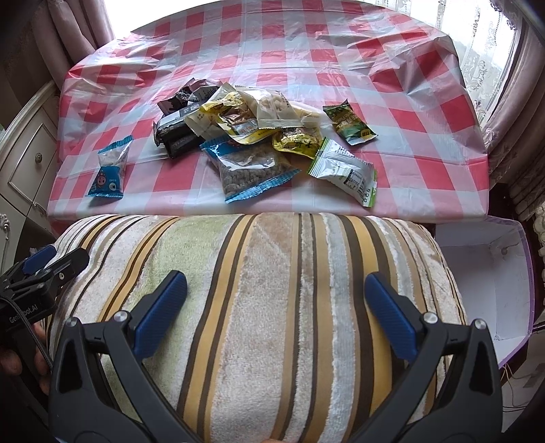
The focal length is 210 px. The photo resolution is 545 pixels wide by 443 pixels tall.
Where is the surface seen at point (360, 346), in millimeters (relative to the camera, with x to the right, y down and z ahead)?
(40, 64, 79)

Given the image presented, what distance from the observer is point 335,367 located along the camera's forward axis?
73 mm

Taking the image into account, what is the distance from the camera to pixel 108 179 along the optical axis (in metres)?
0.217

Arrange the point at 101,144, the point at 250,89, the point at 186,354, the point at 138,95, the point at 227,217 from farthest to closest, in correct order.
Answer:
the point at 138,95 > the point at 101,144 > the point at 250,89 > the point at 227,217 > the point at 186,354

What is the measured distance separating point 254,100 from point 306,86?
0.515 ft

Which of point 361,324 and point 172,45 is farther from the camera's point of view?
point 172,45

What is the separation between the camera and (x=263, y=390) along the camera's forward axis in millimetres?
66

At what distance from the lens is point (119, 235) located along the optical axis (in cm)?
13.9

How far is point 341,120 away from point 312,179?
101 millimetres

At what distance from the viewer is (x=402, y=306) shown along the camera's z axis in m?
0.071

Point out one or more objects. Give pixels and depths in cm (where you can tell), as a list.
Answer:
- white open box (491, 273)
- green-white packet (347, 170): 19.3 cm
- small blue packet (111, 169): 21.7 cm
- red-and-white checked table (341, 58): 35.3 cm
- striped cushion (259, 290): 10.2 cm

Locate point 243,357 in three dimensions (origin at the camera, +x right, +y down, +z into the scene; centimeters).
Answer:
(-1.5, 6.6, 7.7)

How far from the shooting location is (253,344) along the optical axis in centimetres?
8.2

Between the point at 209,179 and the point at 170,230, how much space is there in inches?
3.86

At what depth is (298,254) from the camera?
11.9 centimetres

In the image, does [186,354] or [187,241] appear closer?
[186,354]

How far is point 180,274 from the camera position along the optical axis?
10.0 centimetres

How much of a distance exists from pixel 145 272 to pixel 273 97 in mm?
215
